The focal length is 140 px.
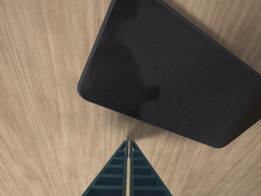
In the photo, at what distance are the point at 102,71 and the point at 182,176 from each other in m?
0.181

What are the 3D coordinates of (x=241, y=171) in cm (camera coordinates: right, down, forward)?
(15.6, 10.3, 19.9)

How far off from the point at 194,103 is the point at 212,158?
0.106 meters

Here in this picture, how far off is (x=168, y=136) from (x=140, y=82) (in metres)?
0.076

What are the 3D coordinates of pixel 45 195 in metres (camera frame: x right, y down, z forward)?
(-0.111, 0.126, 0.183)

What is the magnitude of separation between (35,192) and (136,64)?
0.203 metres

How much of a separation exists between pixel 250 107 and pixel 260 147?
0.291 feet

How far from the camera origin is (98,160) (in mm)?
154

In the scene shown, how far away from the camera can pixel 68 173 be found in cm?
16.2

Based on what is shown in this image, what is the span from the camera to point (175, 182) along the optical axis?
7.76 inches

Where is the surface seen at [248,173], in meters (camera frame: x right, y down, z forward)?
(0.170, 0.109, 0.204)

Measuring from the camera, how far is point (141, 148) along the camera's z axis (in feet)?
0.492

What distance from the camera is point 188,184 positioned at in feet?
0.672

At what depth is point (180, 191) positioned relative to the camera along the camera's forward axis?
0.215m

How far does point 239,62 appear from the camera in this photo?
9.7 centimetres

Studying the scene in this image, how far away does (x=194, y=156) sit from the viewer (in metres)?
0.167

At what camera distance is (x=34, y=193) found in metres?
0.177
